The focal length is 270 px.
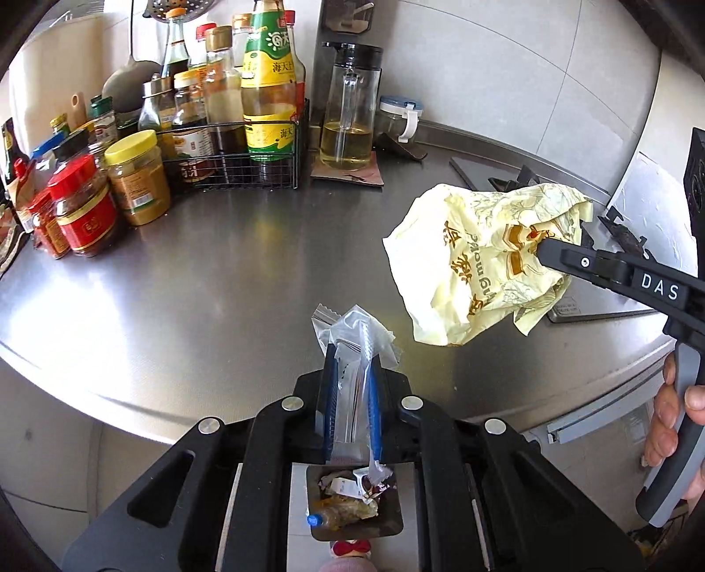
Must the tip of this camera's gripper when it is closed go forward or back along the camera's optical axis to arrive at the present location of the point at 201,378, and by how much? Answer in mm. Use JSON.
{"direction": "forward", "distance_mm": 34}

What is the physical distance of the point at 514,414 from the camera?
0.173 metres

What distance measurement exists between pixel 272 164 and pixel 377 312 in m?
0.228

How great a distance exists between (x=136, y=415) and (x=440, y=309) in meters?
0.219

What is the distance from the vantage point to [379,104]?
1.406 feet

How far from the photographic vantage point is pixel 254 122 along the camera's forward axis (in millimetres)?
258

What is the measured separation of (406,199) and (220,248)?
9.63 inches

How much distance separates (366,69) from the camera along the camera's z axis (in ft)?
0.877

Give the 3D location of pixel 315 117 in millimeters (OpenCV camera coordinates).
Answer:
(-68, -303, 427)

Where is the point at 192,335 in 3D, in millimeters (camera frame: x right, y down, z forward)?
(-126, 42, 185)

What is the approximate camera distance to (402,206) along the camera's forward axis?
34.2 centimetres

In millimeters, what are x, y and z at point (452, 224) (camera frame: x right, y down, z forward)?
(56, -33, 142)

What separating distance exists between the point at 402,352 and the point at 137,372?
0.211 meters

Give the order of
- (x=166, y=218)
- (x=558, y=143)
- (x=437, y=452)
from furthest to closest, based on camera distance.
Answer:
(x=558, y=143)
(x=166, y=218)
(x=437, y=452)

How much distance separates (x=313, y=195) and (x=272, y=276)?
0.145 m

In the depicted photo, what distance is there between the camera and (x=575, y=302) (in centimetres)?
25.3

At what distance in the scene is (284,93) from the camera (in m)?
0.248

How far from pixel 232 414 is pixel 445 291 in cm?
15.5

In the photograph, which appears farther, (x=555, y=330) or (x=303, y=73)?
(x=303, y=73)

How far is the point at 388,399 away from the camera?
0.081m

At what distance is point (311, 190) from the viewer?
34.0 cm

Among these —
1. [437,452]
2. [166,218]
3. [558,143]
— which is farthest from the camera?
[558,143]

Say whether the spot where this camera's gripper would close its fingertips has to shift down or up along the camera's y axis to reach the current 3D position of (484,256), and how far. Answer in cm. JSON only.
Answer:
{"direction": "up", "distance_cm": 5.0}

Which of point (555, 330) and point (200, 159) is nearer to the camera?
point (555, 330)

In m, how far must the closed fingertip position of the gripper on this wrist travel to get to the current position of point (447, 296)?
0.057

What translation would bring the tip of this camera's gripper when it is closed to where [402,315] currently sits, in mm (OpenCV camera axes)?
(43, -7, 96)

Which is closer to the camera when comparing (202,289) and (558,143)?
(202,289)
